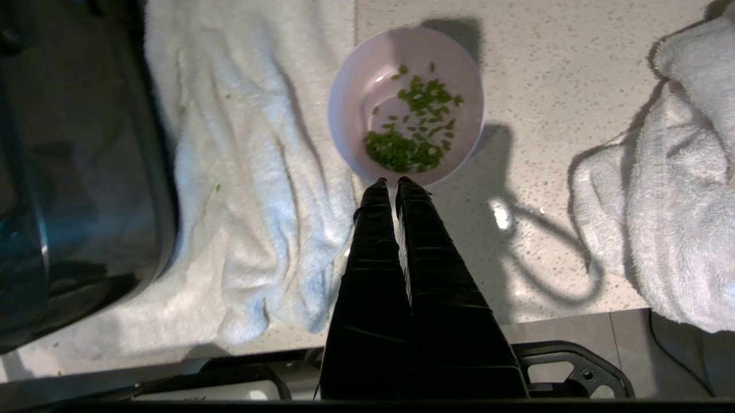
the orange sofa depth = No orange sofa in view
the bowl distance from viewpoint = 303 mm
